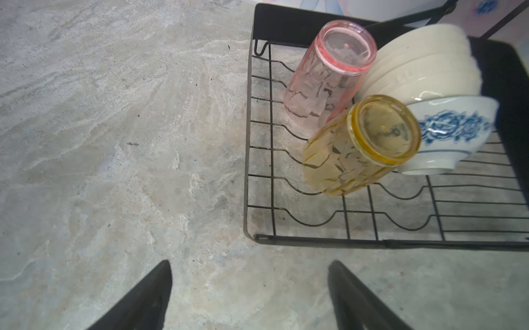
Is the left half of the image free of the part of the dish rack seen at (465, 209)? Yes.
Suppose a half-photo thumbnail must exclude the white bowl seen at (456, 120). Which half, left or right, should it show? Left.
